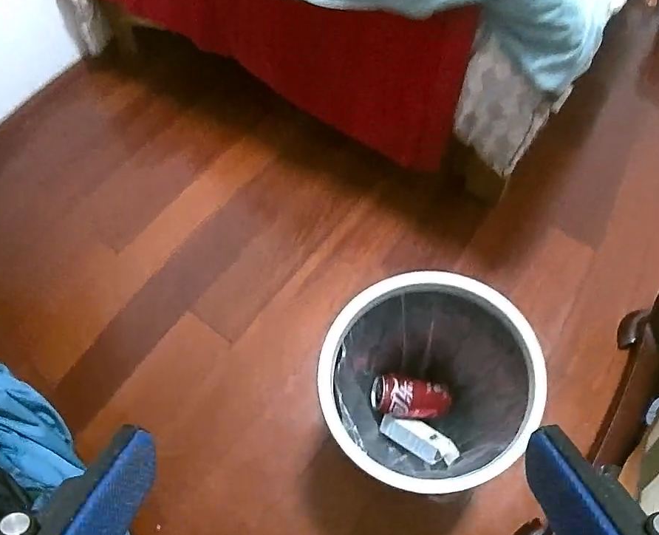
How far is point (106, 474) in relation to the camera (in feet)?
0.278

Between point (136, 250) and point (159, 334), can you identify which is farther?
point (136, 250)

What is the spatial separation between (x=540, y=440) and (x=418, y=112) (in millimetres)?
755

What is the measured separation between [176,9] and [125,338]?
82.5 centimetres

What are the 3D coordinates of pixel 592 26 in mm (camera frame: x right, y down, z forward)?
(359, -341, 486)

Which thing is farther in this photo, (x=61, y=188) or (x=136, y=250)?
(x=61, y=188)

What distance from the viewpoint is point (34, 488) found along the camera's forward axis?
45.9cm

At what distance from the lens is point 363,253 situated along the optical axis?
87.5cm

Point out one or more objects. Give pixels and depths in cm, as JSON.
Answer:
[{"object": "white round trash bin", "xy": [534, 364], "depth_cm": 44.8}, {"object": "small white carton", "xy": [420, 440], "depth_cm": 61.5}, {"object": "red soda can", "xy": [412, 395], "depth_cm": 62.2}]

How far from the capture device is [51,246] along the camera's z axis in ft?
3.130

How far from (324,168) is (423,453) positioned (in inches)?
25.66

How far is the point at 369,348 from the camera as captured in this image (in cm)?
57.3

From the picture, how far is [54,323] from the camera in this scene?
0.834 m

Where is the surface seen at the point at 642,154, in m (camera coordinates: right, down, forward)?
(0.855, -0.325, 1.005)

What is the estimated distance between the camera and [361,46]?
748 millimetres

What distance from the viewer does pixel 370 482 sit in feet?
2.097

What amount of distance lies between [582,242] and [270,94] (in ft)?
2.873
